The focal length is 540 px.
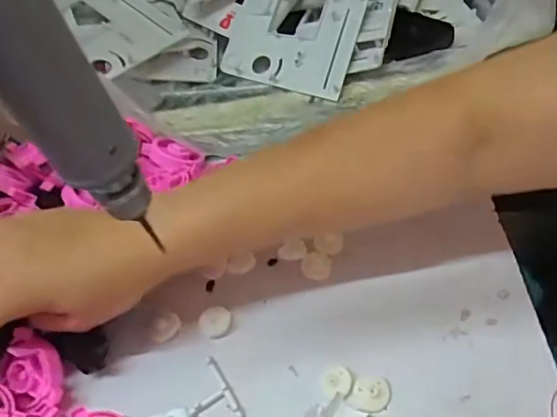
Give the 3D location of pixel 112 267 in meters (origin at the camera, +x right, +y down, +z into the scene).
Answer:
(-0.102, 0.036, 0.348)

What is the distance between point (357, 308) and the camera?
0.399 m

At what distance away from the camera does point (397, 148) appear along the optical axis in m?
0.321

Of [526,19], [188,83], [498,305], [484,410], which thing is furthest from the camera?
[188,83]

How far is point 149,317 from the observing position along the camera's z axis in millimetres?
412

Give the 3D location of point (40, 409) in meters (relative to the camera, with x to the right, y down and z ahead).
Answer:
(-0.156, 0.132, 0.379)

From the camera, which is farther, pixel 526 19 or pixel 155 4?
pixel 155 4

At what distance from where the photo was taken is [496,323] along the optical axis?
0.368 m

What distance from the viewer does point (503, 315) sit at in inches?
14.64

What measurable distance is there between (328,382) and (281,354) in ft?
0.131

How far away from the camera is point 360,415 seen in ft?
1.134

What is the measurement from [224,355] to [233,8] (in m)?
0.395

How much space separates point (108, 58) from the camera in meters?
0.558

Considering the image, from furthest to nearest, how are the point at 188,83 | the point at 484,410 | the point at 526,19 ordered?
1. the point at 188,83
2. the point at 526,19
3. the point at 484,410

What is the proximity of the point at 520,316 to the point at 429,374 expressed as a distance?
3.11 inches

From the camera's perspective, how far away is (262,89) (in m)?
0.558

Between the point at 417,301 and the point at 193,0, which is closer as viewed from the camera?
the point at 417,301

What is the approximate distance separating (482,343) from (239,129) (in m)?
0.297

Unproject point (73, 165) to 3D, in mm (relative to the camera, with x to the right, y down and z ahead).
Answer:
(-80, -17, 220)

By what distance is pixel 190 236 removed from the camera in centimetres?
35.8

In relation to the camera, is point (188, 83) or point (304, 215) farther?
point (188, 83)

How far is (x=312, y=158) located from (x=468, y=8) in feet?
1.203

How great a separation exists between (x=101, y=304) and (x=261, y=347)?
112mm
